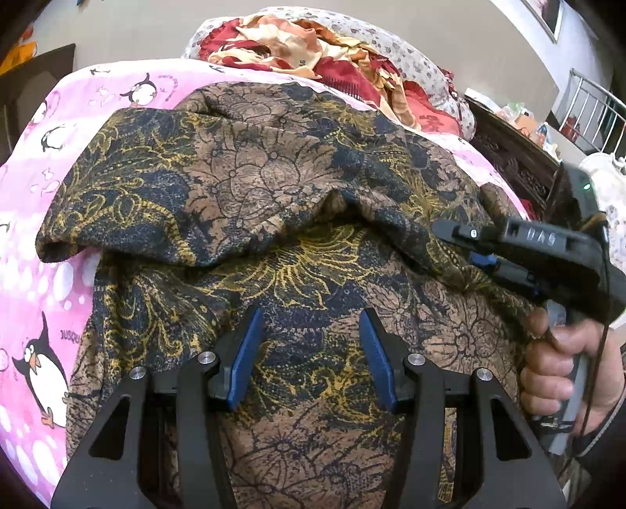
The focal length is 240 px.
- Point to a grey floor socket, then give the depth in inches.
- This photo doesn't show any grey floor socket.
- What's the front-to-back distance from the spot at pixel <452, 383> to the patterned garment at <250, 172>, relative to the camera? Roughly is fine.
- about 3 in
